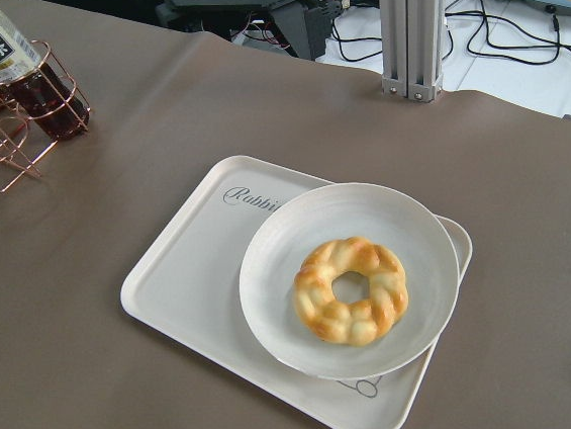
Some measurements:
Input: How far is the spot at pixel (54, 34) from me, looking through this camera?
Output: 864 mm
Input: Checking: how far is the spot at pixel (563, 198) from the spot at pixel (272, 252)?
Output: 291 mm
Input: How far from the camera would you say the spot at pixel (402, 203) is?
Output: 454 mm
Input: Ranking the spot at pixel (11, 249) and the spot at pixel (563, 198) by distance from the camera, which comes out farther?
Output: The spot at pixel (11, 249)
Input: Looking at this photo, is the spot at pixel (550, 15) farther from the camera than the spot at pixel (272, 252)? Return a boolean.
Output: True
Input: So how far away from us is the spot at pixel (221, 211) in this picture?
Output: 532 mm
